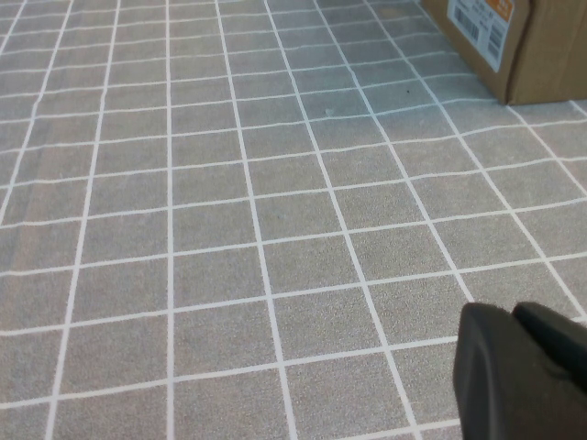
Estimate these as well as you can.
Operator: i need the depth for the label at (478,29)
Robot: Approximately 42.9 cm.
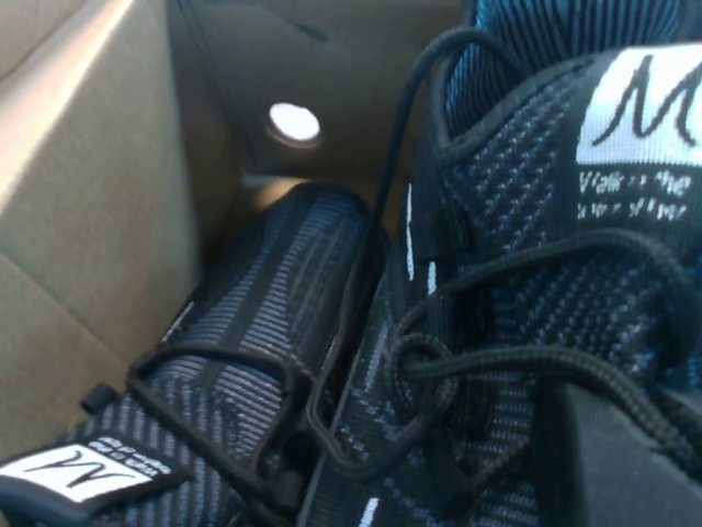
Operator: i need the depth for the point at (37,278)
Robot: Approximately 19.4 cm.
